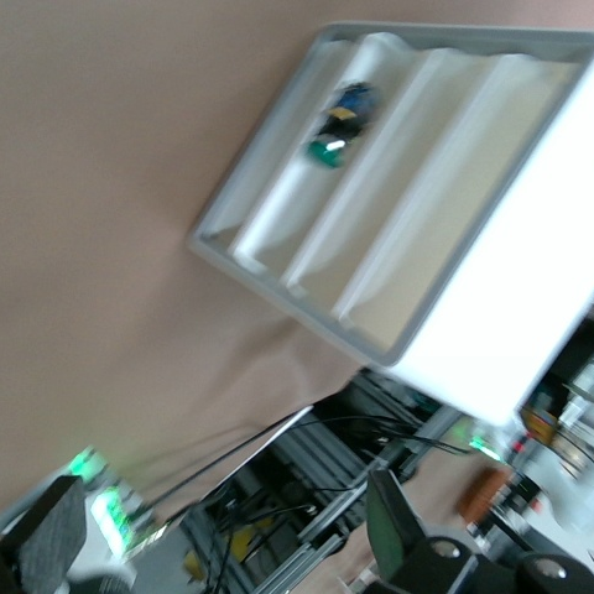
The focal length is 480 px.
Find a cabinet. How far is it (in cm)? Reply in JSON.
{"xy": [503, 248], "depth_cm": 37.6}
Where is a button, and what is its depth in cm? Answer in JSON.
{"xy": [327, 149], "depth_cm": 44.7}
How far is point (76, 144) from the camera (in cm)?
42.1
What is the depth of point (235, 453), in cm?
77.9
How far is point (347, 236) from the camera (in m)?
0.427
